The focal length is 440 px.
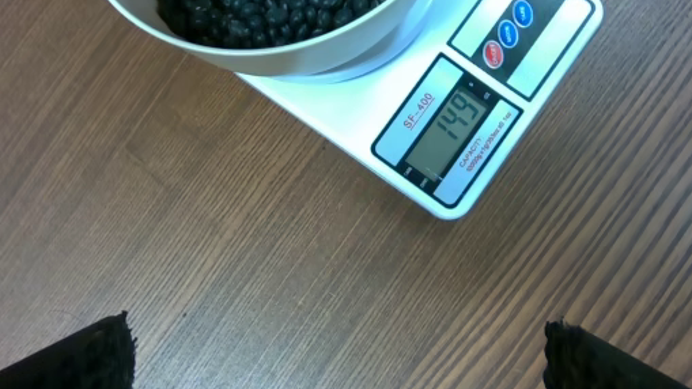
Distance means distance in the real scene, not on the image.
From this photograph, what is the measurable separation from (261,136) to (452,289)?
14.3 cm

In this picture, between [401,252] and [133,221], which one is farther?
[133,221]

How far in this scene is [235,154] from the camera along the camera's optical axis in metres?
0.271

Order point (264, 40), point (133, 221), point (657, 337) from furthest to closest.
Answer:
point (133, 221) > point (657, 337) > point (264, 40)

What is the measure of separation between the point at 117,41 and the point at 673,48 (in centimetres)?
34.4

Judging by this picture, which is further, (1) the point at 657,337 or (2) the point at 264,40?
(1) the point at 657,337

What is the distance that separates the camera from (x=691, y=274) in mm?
232

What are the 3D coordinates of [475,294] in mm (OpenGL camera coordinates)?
(71, -55, -244)

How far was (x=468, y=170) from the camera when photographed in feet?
0.772

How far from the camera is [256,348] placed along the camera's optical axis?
254mm

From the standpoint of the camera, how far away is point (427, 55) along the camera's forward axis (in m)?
0.240

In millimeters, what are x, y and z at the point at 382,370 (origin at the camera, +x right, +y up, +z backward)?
(20, -97, -244)

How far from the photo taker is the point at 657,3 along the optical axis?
0.828ft

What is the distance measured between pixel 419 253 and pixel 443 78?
0.098 metres

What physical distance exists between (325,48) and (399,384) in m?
0.179

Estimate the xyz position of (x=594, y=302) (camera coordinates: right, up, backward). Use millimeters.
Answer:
(134, -58, -236)

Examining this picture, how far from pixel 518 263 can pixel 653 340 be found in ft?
0.258

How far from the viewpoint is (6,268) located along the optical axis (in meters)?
0.279

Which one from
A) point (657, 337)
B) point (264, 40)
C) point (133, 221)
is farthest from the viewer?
point (133, 221)

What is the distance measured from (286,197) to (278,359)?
9.2cm

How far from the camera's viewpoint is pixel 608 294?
23.6cm

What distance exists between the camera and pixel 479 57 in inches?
9.42
